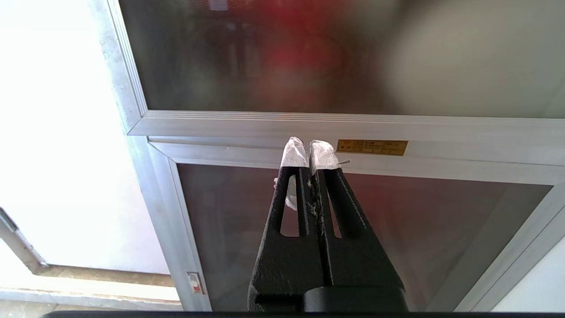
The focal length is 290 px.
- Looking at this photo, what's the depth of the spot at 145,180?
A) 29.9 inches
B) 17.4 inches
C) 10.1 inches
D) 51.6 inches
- B
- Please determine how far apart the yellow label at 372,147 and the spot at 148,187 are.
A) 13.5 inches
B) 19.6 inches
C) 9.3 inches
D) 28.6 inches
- A
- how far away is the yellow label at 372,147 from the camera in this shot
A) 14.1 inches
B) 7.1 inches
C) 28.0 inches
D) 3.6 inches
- A
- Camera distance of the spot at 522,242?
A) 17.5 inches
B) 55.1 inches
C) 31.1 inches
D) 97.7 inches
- A
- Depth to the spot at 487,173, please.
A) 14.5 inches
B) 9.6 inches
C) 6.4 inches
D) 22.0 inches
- A
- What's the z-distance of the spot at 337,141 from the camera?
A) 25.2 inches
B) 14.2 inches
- B
